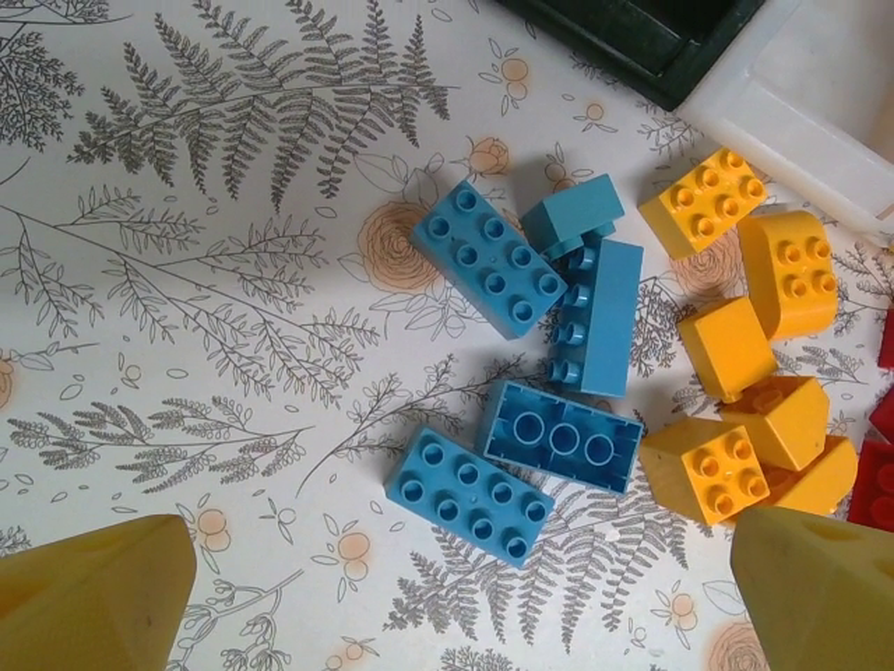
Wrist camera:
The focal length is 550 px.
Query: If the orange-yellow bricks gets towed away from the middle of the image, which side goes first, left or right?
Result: right
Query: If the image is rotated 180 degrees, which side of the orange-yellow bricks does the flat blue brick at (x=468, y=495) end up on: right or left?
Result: right
